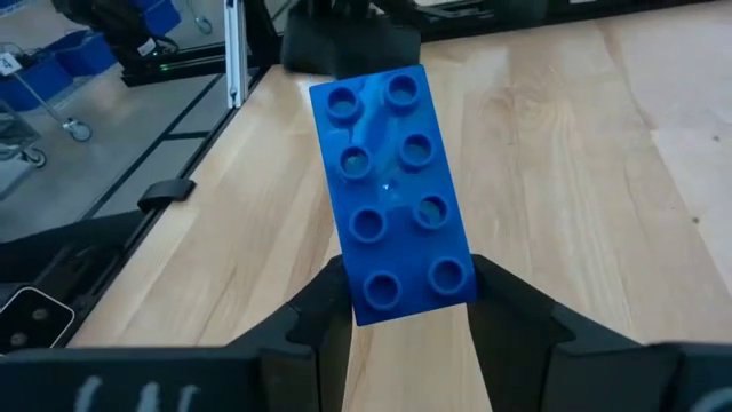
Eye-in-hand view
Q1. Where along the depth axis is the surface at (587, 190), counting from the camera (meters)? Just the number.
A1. 0.251

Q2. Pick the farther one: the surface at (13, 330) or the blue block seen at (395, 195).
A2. surface at (13, 330)

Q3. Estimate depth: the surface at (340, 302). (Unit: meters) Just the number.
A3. 0.078

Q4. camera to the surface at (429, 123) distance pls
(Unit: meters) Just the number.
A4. 0.100

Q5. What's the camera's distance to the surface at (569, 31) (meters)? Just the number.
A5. 0.400

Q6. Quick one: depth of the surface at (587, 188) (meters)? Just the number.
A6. 0.253

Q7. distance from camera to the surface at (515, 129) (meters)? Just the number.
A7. 0.311

